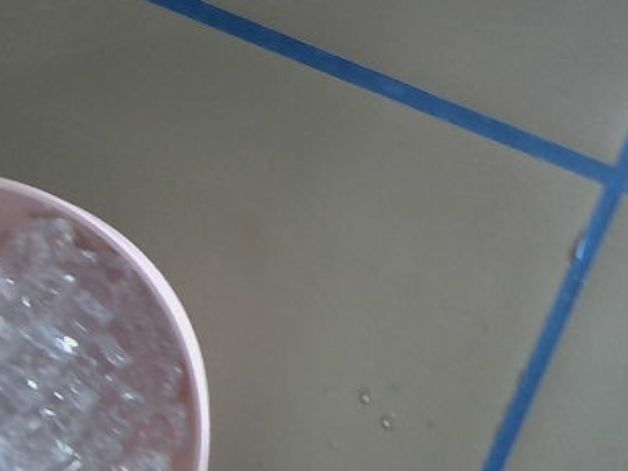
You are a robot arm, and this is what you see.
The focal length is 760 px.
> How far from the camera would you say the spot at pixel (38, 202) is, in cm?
29.6 centimeters
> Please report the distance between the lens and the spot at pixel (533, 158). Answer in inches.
14.4 inches
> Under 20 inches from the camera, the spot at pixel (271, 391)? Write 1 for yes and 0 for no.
1
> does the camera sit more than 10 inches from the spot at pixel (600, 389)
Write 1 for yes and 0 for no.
1
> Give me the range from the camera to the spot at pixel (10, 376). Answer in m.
0.338 meters
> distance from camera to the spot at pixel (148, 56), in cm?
37.3 centimeters
